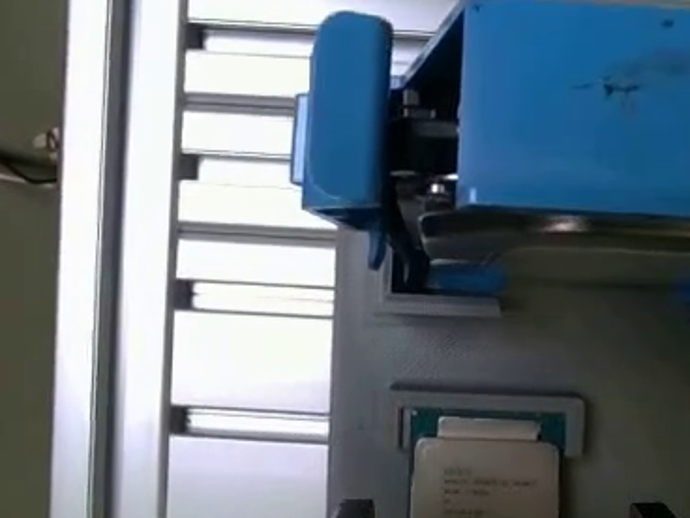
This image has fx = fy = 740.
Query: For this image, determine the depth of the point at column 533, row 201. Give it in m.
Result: 0.066
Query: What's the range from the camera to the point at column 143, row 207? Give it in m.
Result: 0.235
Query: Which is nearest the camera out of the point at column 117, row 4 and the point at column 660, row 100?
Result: point at column 660, row 100
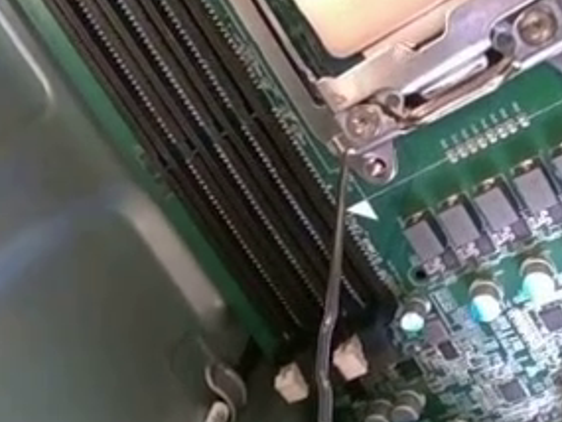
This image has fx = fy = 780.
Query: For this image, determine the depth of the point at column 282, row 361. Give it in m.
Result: 0.224
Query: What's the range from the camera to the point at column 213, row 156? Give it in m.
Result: 0.213
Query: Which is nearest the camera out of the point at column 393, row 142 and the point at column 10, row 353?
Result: point at column 10, row 353
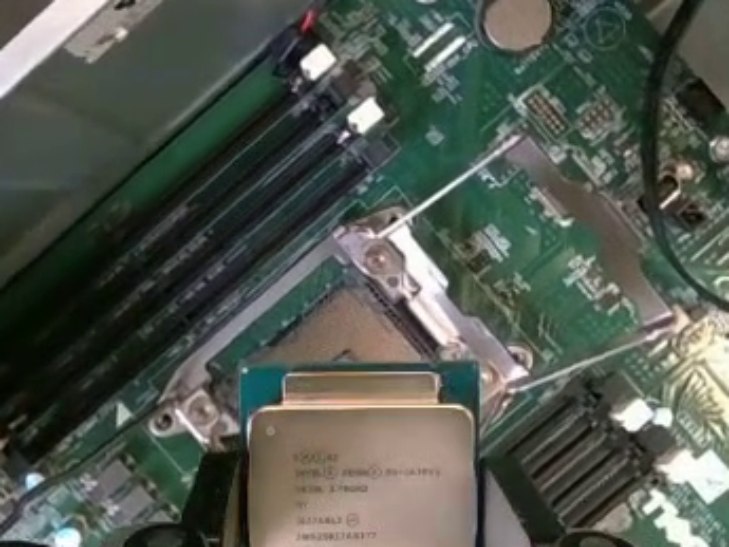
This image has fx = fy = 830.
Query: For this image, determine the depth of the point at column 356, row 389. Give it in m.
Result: 0.148
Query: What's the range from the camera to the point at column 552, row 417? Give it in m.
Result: 0.260
